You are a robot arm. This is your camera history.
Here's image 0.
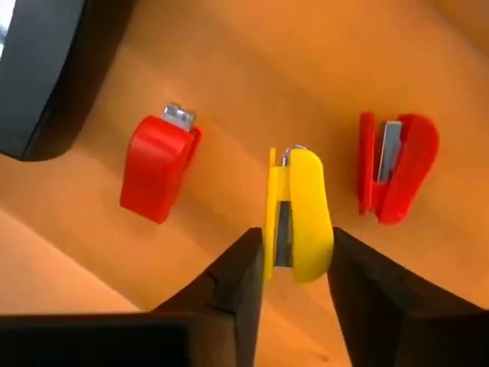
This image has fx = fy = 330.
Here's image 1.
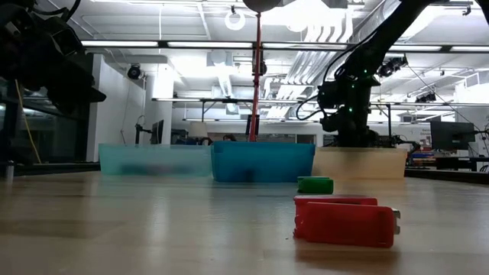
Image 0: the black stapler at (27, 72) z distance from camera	0.106 meters
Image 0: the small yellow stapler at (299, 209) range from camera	0.094 meters
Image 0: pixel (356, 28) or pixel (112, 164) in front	Pixel (356, 28)
